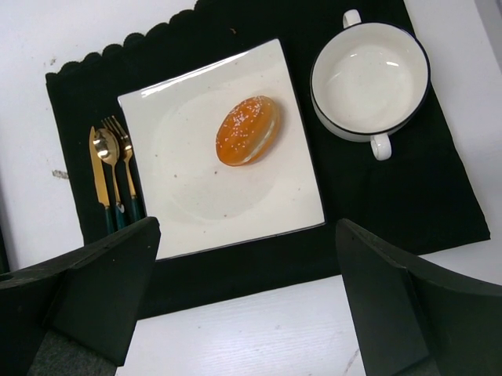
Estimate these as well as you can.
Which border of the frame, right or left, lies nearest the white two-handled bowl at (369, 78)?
right
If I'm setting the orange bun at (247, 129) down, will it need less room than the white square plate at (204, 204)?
yes
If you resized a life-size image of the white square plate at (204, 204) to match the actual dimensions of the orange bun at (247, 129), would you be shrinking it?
yes
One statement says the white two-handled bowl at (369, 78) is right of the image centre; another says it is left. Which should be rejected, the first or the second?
the second
